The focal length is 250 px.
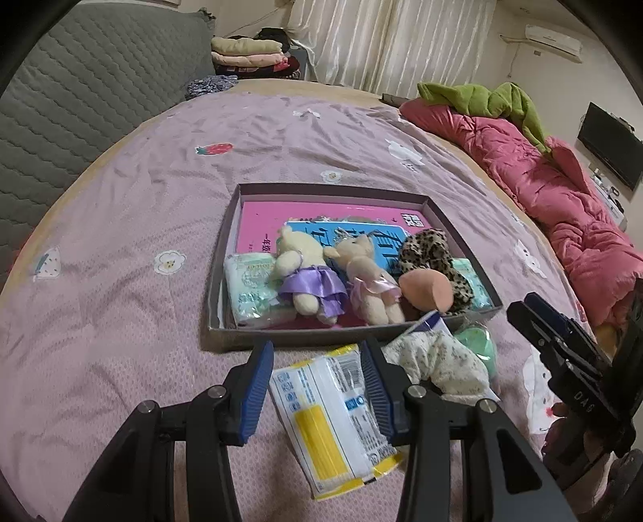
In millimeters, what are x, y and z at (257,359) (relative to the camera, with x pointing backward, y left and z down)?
(-102, 27, 34)

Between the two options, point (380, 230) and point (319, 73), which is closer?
point (380, 230)

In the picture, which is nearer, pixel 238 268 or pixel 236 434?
pixel 236 434

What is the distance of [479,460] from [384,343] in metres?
0.170

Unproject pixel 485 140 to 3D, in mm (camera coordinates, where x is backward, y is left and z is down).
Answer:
(-676, -644, -544)

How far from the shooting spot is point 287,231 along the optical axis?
0.766ft

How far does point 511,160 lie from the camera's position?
60.7 centimetres

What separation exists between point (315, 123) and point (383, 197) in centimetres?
35.5

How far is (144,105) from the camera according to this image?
1.753 feet

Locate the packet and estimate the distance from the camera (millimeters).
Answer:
(336, 418), 160 millimeters

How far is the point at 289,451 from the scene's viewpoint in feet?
0.495

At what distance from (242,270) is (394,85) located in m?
2.959

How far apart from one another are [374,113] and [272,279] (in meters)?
0.864

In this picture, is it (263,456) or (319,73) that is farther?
(319,73)

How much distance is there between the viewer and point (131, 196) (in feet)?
0.944

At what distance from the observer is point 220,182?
1.124ft

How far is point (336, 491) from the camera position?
133 millimetres

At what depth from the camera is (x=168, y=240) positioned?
25.0 cm
